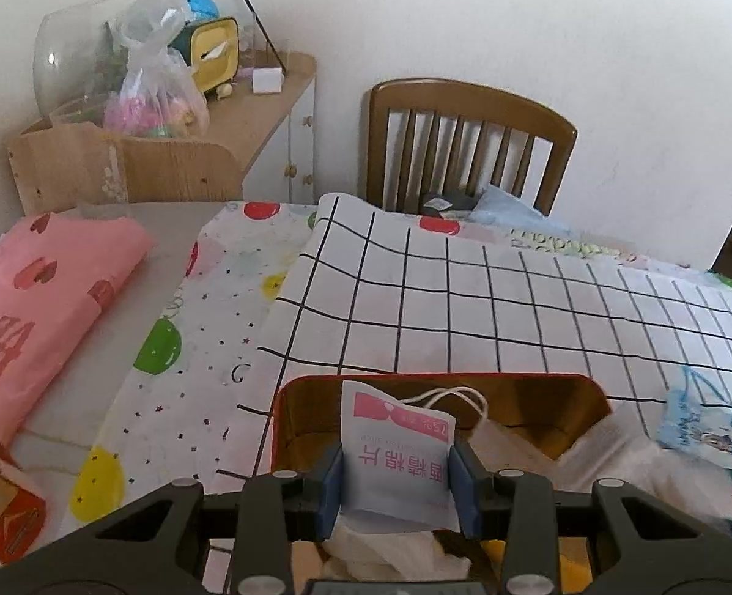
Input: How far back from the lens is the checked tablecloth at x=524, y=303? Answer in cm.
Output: Maybe 38.2 centimetres.
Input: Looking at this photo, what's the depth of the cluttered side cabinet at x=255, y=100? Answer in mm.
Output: Roughly 723 millimetres from the viewpoint.
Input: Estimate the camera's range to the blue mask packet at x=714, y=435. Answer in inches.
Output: Maybe 10.1 inches.
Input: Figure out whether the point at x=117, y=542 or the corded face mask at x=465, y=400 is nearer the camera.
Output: Looks like the point at x=117, y=542.
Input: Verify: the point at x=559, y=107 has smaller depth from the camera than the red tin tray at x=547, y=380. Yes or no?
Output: No
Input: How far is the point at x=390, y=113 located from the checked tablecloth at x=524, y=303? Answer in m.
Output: I get 0.746 metres.
